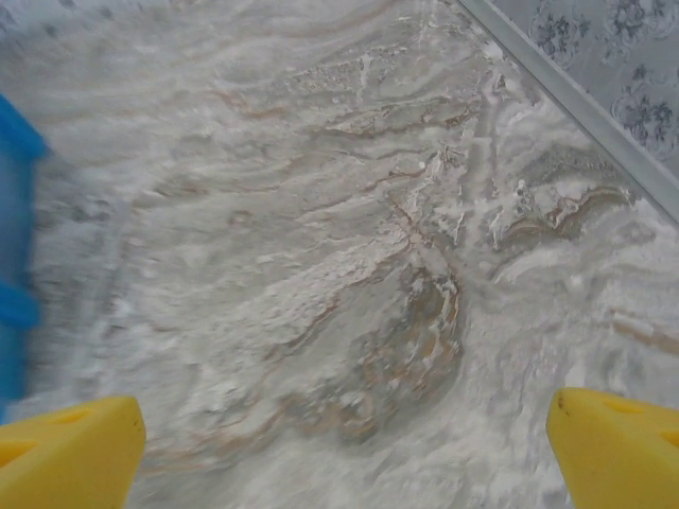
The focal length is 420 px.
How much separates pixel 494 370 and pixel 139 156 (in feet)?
0.90

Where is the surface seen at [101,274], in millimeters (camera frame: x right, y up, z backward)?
(-149, -12, -255)

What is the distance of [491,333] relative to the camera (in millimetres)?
219

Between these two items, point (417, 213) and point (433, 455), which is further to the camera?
point (417, 213)

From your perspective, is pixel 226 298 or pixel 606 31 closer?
pixel 226 298

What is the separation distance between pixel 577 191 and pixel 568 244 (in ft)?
0.13

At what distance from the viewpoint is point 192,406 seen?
8.43 inches

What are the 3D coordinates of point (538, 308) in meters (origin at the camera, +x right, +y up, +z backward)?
(0.107, -0.029, -0.223)

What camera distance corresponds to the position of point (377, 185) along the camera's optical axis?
0.27 m

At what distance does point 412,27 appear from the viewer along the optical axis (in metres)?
0.34

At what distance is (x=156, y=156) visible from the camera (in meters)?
0.30

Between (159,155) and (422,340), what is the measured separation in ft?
0.73

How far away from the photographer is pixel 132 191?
0.931ft

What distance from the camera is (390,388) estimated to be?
0.21m

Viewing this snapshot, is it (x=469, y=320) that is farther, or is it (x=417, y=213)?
(x=417, y=213)

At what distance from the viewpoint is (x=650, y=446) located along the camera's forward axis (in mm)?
65

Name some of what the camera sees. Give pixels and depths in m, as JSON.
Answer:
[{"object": "matt grey marble-patterned tabletop", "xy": [319, 212], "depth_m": 0.263}]

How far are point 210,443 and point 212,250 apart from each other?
0.363 ft
